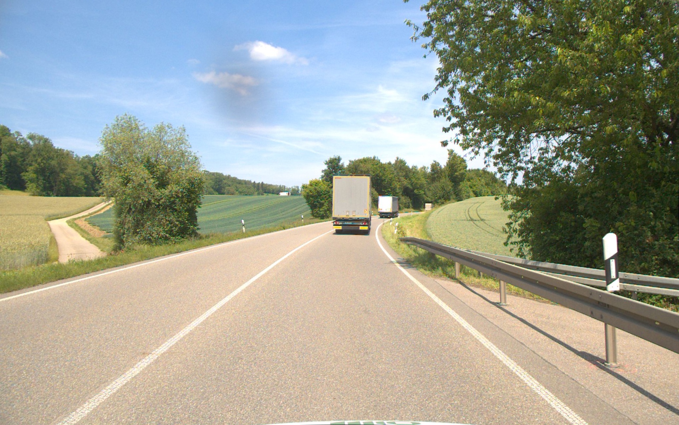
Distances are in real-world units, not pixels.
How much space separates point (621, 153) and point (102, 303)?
403 inches

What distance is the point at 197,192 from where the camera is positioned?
39.2 m

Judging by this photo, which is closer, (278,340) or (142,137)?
(278,340)

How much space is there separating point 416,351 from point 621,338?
6.88 feet

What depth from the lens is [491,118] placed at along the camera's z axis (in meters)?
14.9

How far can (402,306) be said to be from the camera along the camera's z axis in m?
9.41

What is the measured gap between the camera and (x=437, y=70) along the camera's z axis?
1409 cm

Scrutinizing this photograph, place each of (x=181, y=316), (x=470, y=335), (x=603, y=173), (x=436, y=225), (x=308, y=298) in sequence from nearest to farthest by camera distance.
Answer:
(x=470, y=335) < (x=181, y=316) < (x=308, y=298) < (x=603, y=173) < (x=436, y=225)

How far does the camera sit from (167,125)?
130ft

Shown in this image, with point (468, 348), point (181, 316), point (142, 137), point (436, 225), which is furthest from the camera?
point (436, 225)

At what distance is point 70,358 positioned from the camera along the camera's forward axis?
5898 millimetres

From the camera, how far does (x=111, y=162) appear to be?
125ft

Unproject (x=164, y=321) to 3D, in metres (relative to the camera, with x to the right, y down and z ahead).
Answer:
(-2.51, 1.49, 7.93)

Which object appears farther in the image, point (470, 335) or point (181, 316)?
point (181, 316)

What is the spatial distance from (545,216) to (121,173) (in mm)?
30720

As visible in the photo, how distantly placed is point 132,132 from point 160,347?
36.2 meters

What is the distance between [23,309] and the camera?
8.88m

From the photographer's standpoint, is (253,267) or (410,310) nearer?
(410,310)

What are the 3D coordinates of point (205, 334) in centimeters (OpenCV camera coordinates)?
(-175, 149, 714)

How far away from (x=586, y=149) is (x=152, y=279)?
33.9 ft

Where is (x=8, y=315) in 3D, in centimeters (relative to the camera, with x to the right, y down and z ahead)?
(-498, 150, 845)

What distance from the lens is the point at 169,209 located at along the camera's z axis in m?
39.3

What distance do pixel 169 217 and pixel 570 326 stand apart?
3310cm
